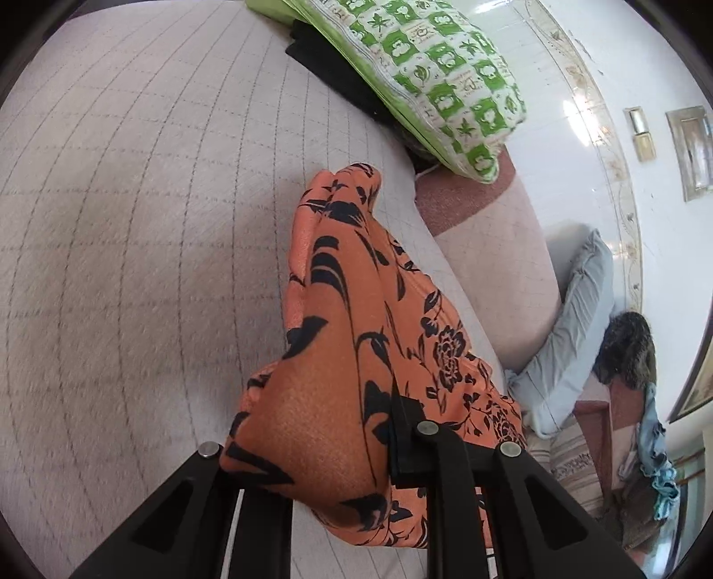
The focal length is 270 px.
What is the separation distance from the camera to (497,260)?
0.49 meters

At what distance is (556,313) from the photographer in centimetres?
57.3

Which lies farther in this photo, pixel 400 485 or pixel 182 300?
pixel 182 300

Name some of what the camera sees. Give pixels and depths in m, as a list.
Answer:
- quilted beige bed cover [133, 222]: 0.104 m
- light blue pillow [575, 325]: 0.517 m
- dark cloth [338, 76]: 0.280 m

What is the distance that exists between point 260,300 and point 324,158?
17.8cm

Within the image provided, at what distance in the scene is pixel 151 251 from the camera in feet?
0.36

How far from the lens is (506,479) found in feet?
0.18

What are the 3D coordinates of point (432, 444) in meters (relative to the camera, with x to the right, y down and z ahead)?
(0.024, 0.043, 0.073)

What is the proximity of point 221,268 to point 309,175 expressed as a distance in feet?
0.45

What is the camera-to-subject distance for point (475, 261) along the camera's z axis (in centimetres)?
49.9

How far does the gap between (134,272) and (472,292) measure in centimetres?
56.6

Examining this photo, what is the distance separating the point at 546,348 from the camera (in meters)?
0.56

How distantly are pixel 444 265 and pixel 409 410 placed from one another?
16.19 inches

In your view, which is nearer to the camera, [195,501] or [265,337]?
[195,501]

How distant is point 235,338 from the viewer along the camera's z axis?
141 millimetres

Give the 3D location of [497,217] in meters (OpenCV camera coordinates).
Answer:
(0.268, -0.167, 0.448)

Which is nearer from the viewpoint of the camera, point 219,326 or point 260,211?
point 219,326

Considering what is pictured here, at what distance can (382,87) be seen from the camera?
0.27 meters
